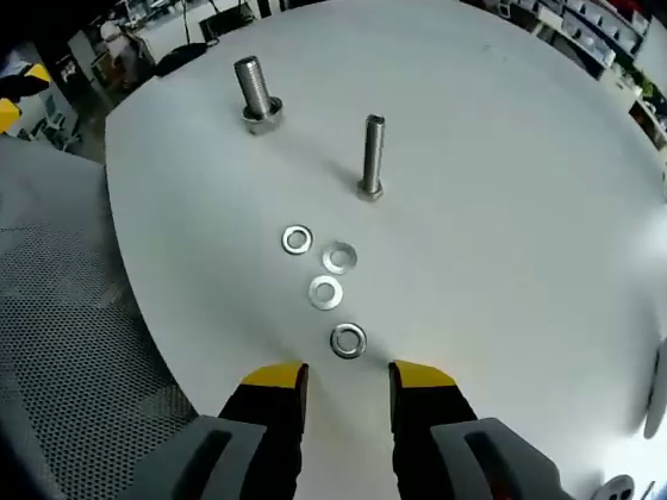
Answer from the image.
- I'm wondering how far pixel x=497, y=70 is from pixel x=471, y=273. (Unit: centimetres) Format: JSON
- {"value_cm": 33.5}
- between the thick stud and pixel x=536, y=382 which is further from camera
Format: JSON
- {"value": "thick stud"}
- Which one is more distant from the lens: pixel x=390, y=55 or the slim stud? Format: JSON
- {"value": "pixel x=390, y=55"}
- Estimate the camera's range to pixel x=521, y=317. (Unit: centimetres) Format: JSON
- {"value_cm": 12.3}
